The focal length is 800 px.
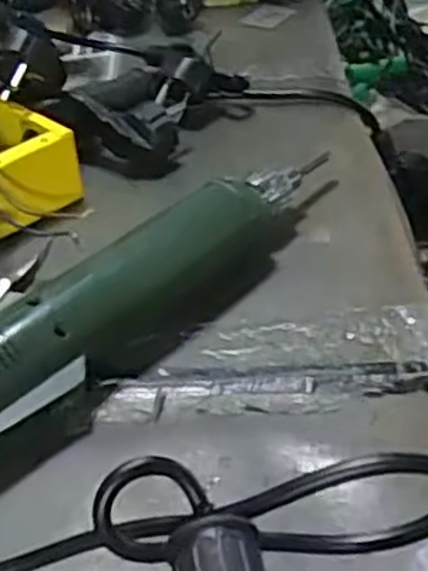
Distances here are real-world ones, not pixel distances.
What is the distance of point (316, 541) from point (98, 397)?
0.110m

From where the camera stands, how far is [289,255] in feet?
1.299

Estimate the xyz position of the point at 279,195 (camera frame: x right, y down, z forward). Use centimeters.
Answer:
(3.2, -4.5, 39.8)

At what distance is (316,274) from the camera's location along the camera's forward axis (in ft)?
1.266

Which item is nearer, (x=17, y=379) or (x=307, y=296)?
(x=17, y=379)

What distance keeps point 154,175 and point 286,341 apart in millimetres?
148

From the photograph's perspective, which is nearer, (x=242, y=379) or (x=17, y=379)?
(x=17, y=379)

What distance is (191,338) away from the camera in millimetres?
356

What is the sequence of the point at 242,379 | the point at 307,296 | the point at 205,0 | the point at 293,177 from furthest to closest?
the point at 205,0 > the point at 293,177 > the point at 307,296 > the point at 242,379

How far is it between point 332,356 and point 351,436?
4.3cm

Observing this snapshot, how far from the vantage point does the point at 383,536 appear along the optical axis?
0.261 m

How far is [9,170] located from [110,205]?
2.62 inches

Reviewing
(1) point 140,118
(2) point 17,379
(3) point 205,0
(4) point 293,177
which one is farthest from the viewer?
(3) point 205,0

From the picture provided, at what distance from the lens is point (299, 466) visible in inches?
11.94

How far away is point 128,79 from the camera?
19.21 inches

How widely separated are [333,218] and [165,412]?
15.5cm

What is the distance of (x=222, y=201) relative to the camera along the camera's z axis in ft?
1.220

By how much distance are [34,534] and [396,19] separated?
1.611m

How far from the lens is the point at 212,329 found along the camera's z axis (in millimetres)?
358

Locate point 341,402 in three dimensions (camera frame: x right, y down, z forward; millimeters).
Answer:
(50, 46, 324)

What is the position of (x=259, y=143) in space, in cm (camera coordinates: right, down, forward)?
(2.8, -8.8, 49.0)

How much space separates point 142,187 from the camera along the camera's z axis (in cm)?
45.0

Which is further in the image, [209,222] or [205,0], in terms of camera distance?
[205,0]
